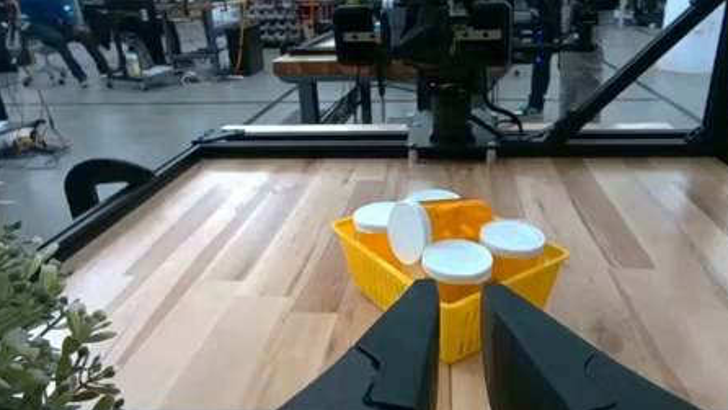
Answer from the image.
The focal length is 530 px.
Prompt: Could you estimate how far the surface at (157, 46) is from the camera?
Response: 503.9 cm

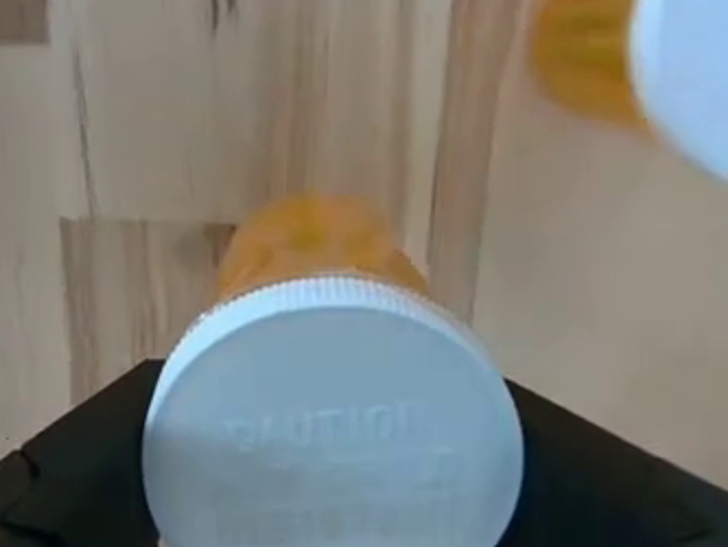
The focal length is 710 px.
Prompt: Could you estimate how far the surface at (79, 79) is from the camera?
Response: 15.2 cm

